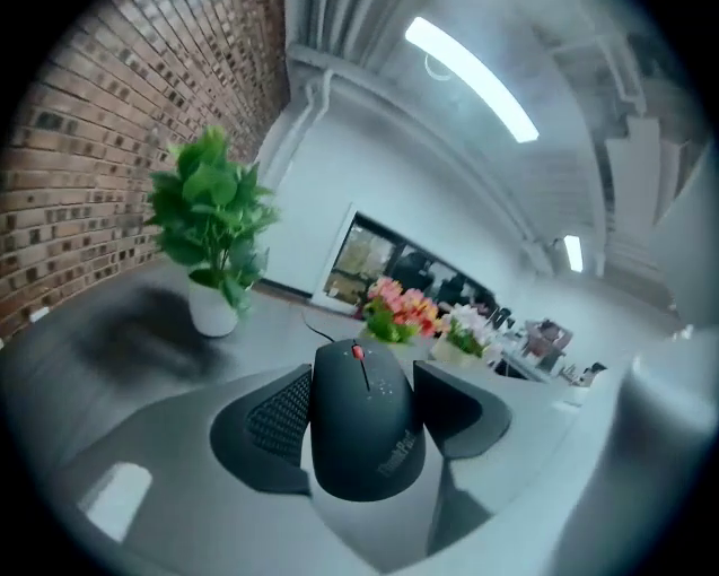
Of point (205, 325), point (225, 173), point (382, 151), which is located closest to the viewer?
point (225, 173)

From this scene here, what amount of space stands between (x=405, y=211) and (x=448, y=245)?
39.59 inches

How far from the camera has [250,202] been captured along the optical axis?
219mm

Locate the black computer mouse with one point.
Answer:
(366,434)

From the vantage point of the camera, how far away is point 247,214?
0.220 m

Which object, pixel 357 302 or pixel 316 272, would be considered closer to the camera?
pixel 316 272

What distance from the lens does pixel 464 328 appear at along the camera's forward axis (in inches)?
17.64

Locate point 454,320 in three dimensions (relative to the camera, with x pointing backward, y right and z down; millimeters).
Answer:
(-483, 293, 100)

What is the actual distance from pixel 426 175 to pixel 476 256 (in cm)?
184.1

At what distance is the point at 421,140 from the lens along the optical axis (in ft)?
5.021

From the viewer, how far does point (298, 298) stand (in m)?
2.210

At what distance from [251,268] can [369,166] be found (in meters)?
2.213

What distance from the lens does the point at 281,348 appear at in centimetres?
29.8

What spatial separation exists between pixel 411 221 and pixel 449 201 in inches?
31.76

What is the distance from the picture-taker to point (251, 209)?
0.225 m

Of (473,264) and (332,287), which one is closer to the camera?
(332,287)

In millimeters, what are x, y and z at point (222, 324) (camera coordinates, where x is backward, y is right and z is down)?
(-235, -225, 61)

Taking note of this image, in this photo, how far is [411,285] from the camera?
68.09 inches
